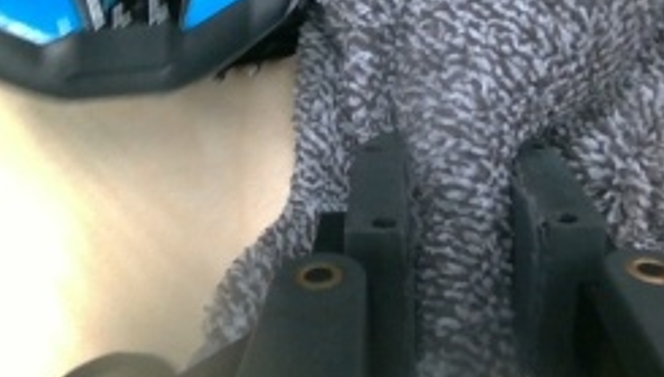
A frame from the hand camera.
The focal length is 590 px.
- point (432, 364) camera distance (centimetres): 8.0
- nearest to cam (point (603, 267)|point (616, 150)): point (603, 267)
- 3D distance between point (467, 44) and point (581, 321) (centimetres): 3.8
